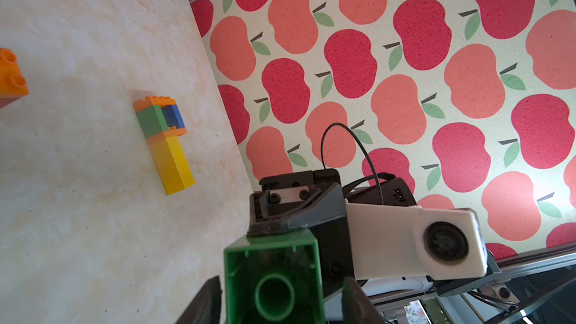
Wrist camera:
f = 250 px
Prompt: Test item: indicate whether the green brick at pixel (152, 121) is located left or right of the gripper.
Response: left

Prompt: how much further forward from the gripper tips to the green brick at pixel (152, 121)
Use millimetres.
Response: about 284 mm

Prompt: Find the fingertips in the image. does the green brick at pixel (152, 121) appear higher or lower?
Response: higher

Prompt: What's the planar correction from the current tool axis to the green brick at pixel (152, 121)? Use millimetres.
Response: 189 mm to the left, 49 mm down

